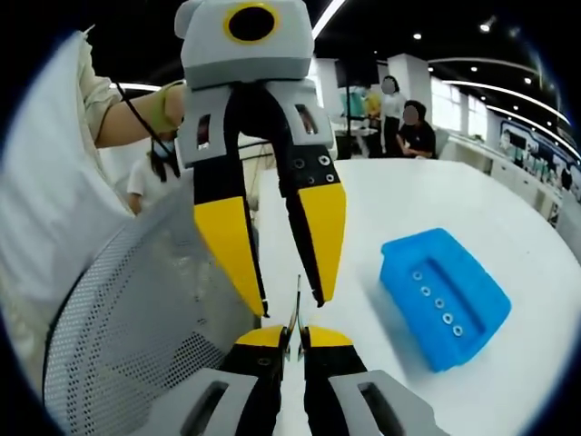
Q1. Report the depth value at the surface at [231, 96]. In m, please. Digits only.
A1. 0.084

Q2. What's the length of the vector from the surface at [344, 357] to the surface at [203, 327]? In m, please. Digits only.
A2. 0.180

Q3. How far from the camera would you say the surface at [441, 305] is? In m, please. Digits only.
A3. 0.178

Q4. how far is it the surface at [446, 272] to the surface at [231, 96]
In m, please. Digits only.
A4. 0.317

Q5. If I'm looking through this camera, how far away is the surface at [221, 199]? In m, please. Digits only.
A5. 0.072

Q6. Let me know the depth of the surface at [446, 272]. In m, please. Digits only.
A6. 0.212

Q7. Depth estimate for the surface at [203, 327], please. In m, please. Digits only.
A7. 0.185

